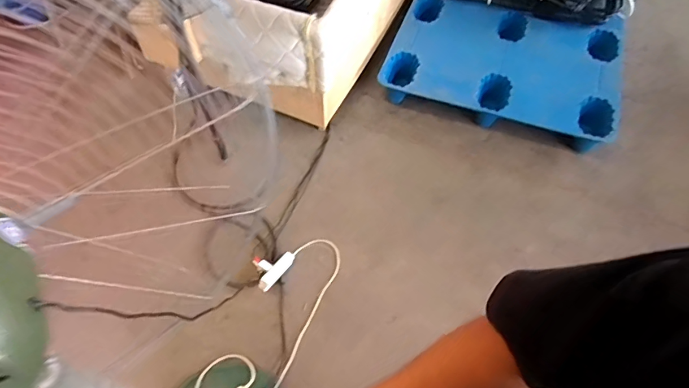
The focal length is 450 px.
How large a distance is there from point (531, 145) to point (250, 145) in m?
1.275

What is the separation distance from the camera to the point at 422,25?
7.722 feet

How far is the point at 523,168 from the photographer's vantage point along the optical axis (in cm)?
202.7

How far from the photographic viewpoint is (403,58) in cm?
221.8

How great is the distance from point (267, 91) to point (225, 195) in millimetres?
479

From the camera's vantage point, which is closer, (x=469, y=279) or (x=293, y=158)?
(x=469, y=279)

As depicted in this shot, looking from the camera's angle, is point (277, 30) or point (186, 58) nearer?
point (186, 58)

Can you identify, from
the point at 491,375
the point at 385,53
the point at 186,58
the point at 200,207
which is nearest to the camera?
the point at 491,375

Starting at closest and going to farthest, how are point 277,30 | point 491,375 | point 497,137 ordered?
point 491,375, point 277,30, point 497,137

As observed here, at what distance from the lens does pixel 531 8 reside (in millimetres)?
2366

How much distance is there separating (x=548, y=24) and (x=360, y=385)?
201.7 centimetres

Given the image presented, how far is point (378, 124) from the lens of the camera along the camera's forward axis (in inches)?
83.92

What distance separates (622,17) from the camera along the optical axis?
236.4 cm

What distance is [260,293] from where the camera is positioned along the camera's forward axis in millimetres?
1672

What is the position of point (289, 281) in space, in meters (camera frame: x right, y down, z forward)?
(-0.205, 0.324, 1.695)

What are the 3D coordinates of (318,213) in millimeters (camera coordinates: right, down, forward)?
(-107, 79, 1848)

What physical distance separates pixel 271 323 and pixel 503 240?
0.959 meters

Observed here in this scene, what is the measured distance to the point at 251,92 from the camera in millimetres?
1931

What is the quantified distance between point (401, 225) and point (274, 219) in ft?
1.704

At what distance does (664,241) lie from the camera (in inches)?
59.67

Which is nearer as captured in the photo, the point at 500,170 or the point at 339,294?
the point at 339,294

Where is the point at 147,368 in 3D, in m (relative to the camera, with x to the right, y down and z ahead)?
(-0.679, 0.598, 1.566)

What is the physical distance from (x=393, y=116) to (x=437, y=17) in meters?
0.633
